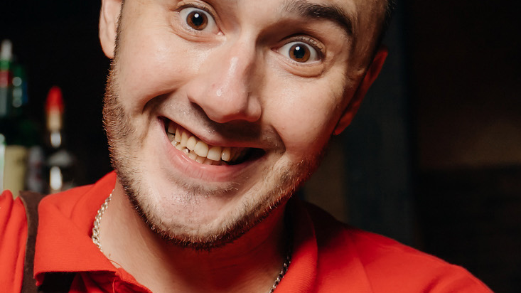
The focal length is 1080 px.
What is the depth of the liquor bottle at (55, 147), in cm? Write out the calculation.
Edges: (52, 87), (62, 191)
Real size ≈ 25.4 cm
Size in pixels = √((62 − 52)² + (191 − 87)²) = 104 px
Distance = focal length × real size ÷ size in pixels = 1080 × 25.4 ÷ 104 = 263.8 cm
